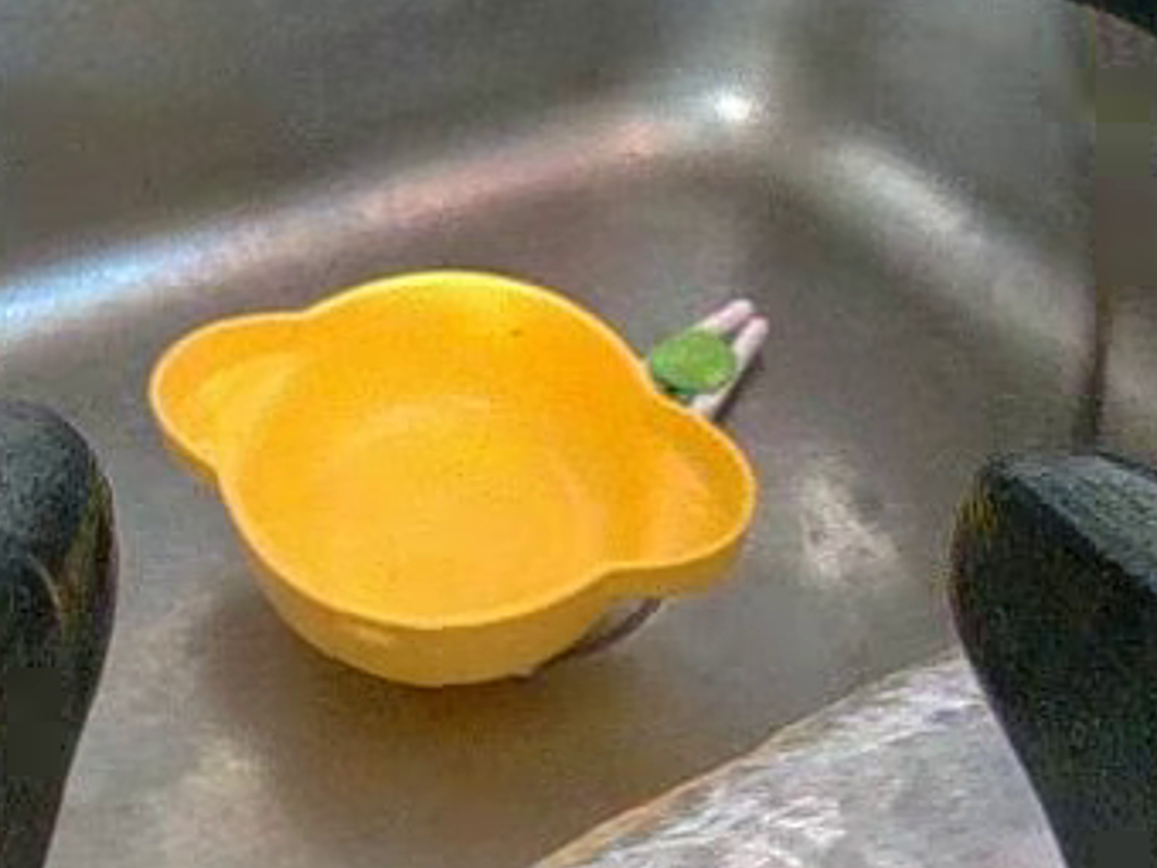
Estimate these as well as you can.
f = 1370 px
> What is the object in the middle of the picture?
a yellow bowl with two handles
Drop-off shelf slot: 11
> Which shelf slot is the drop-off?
slot 11
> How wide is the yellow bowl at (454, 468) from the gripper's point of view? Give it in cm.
11.0
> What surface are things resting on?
a metal sink bottom
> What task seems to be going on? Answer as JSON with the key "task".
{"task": "picking up or placing an item in a sink"}
